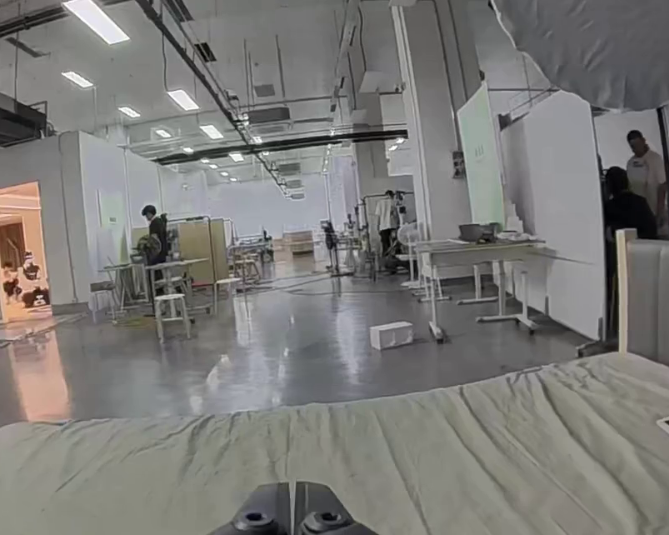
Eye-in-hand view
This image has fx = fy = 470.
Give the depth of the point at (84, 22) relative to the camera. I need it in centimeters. 393 centimeters.
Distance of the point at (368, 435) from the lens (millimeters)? 1026 millimeters.
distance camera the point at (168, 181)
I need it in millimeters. 7788 millimeters.
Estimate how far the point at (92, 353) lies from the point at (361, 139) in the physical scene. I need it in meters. 5.47 meters.
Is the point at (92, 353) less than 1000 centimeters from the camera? Yes.
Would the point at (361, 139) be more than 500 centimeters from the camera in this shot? Yes.
